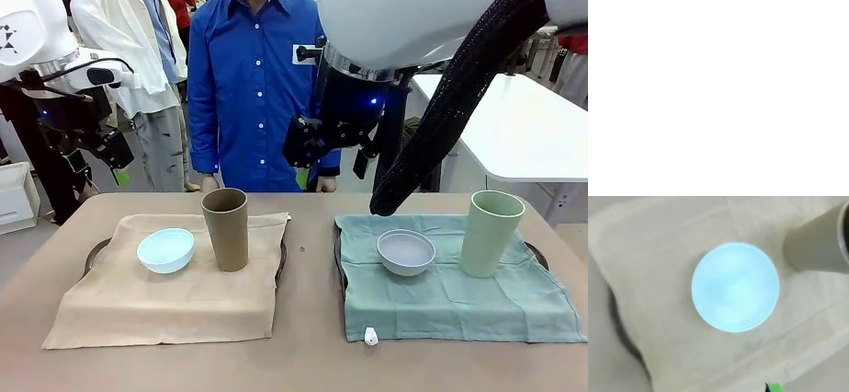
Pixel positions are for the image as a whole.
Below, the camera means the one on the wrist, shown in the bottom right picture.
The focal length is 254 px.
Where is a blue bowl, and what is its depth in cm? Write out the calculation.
Location: (735, 287)
Opposite edges: (735, 242), (735, 332)
Span in pixels = 332 - 242 = 90 px
Real span: about 11.5 cm
Depth = focal length * real span / span in pixels = 254 * 11.5 / 90 = 32.5 cm
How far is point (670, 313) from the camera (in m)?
0.361
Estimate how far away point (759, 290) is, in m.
0.336
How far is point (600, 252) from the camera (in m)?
0.322
